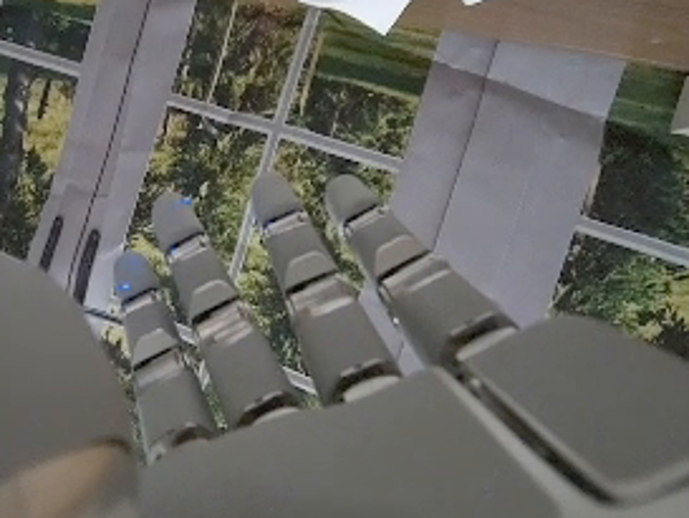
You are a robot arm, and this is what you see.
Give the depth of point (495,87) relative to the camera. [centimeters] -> 54.2 cm
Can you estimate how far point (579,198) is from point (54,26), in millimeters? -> 518 mm
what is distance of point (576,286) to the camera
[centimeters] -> 54.0 cm
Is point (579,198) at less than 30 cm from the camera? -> no
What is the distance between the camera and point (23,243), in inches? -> 21.0 in
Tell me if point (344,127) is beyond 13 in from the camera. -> yes
